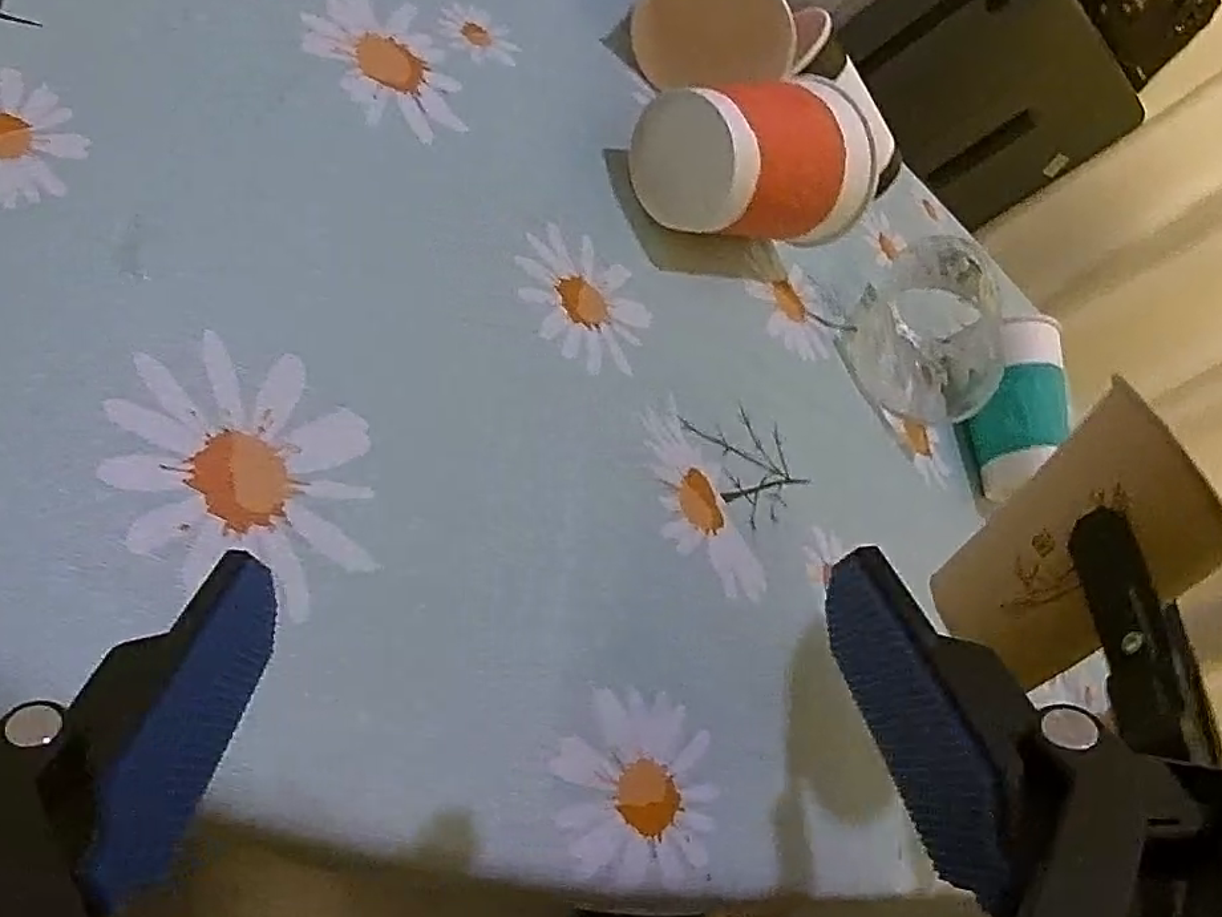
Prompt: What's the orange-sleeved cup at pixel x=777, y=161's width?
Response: 0.061 metres

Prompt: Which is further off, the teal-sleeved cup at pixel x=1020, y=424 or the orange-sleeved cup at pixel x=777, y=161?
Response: the teal-sleeved cup

